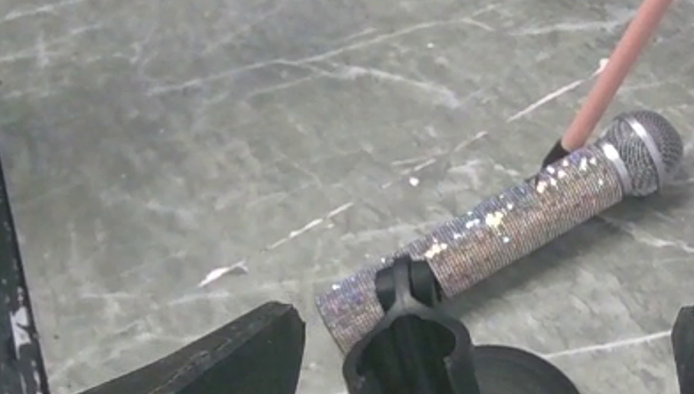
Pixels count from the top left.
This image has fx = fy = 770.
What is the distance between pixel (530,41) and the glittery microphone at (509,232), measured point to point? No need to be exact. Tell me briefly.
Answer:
0.19 m
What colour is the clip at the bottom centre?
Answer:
The clip is black.
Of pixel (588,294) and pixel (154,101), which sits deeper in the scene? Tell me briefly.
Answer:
Looks like pixel (154,101).
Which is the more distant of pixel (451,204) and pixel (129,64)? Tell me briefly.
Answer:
Farther: pixel (129,64)
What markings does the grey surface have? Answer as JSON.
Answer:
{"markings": "white marble-like veins"}
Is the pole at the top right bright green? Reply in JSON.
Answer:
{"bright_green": false, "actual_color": "pink"}
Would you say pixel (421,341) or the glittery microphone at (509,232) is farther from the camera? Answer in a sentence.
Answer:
The glittery microphone at (509,232) is the farther one.
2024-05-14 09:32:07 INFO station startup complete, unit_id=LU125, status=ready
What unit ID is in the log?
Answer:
The unit ID is LU125.
